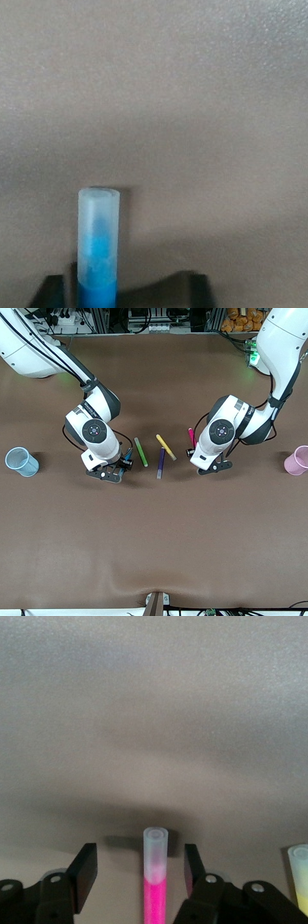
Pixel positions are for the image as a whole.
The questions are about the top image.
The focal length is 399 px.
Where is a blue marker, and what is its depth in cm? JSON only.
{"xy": [96, 297], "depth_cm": 14.7}
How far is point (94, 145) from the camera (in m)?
0.150
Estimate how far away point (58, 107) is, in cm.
14.8
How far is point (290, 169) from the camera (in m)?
0.149
